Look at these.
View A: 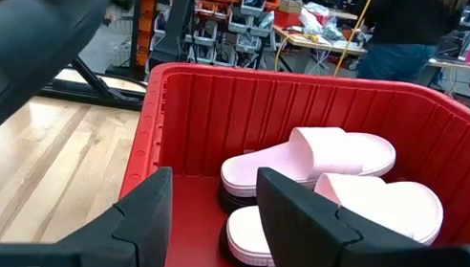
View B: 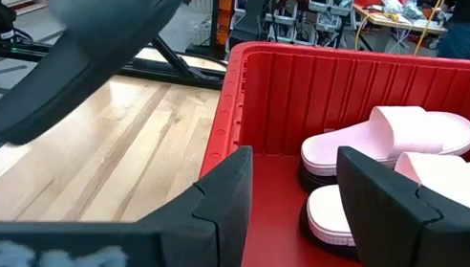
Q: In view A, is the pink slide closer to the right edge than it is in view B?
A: No
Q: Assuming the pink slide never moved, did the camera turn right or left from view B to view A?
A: Right
